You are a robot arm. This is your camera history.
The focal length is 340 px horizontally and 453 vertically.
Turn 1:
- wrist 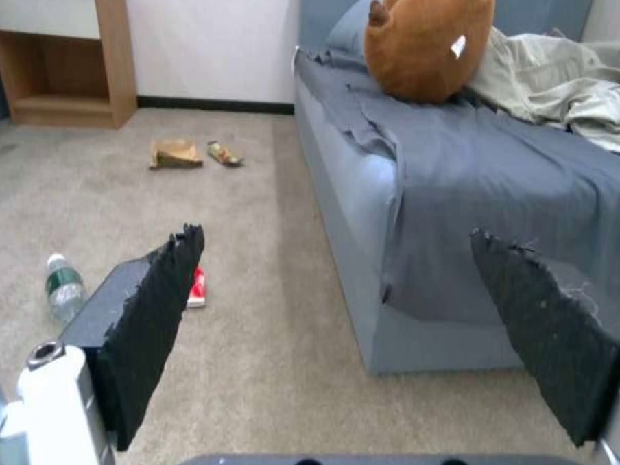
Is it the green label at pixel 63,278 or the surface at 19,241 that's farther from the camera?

The surface at 19,241 is farther.

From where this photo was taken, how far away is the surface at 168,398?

Maybe 54.4 centimetres.

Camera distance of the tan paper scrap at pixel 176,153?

Close to 120.4 centimetres.

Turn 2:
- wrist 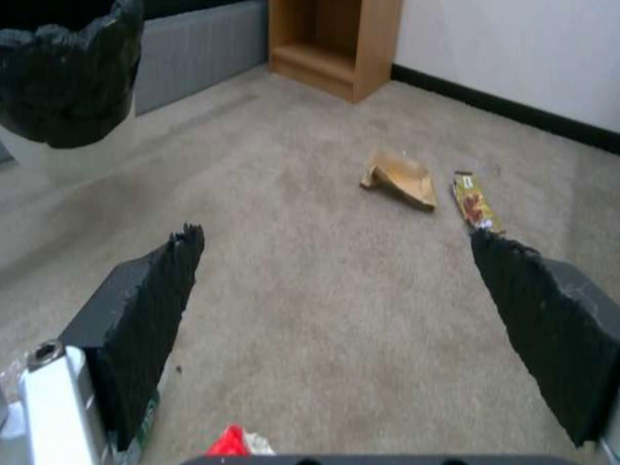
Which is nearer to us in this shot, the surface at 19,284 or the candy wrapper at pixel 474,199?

The surface at 19,284.

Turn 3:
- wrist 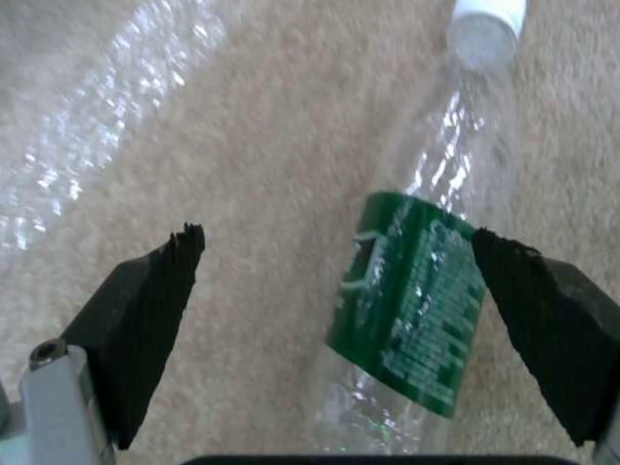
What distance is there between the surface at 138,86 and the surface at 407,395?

Best guess: 19.9 centimetres.

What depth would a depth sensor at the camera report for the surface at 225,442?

Depth: 18.3 centimetres.

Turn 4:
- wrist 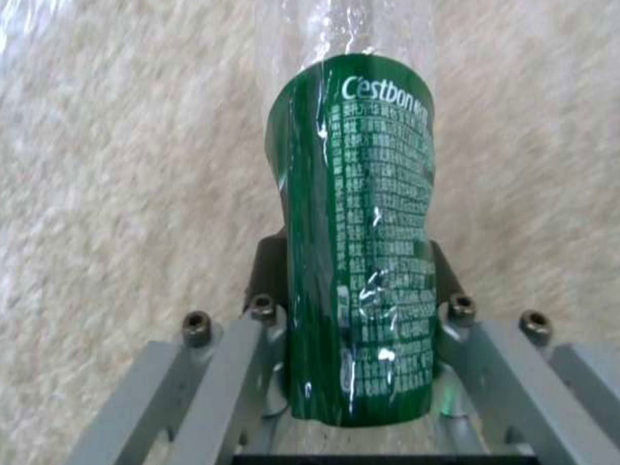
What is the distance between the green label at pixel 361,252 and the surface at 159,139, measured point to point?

About 11.9 centimetres apart.

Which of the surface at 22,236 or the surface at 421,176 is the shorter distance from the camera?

Pretty sure it's the surface at 421,176.

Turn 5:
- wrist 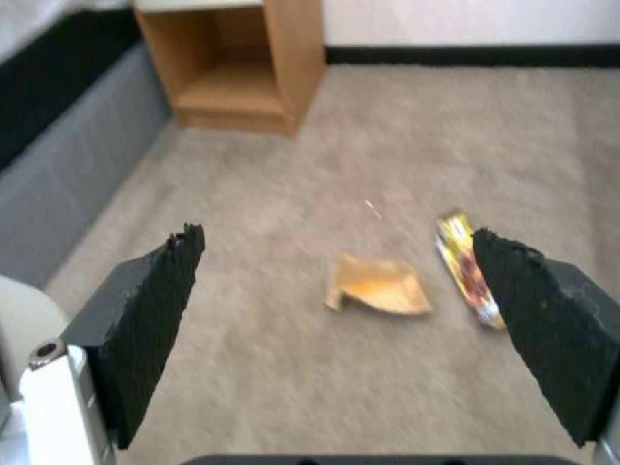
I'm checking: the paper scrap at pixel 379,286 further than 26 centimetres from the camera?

Yes.

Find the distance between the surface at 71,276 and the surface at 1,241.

approx 13.8 centimetres

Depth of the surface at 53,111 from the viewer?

I'd estimate 81.0 centimetres.

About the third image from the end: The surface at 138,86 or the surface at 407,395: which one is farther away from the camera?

Farther: the surface at 138,86

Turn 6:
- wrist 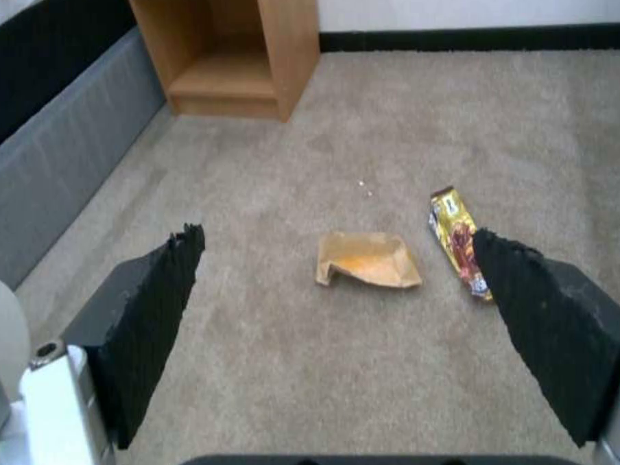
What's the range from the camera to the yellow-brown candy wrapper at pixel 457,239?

It's roughly 60.0 centimetres from the lens.

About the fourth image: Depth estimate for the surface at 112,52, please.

I'd estimate 16.9 centimetres.

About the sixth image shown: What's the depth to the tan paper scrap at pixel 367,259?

The tan paper scrap at pixel 367,259 sits about 56.5 centimetres away.

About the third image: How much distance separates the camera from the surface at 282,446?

Somewhere near 17.9 centimetres.

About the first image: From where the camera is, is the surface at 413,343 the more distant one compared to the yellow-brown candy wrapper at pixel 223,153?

No.

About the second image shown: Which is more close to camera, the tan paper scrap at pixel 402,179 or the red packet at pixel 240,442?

Going with the red packet.

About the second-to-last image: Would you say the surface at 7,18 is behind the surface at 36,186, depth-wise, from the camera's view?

No.

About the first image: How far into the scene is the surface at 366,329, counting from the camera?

Maybe 61.5 centimetres.

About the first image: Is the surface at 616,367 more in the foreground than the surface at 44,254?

Yes.

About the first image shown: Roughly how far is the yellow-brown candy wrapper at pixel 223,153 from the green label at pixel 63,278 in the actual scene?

Straight line: 77.9 centimetres.

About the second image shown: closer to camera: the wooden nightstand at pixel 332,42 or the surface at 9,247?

The surface at 9,247 is closest.

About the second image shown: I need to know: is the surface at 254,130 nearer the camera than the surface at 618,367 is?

No.

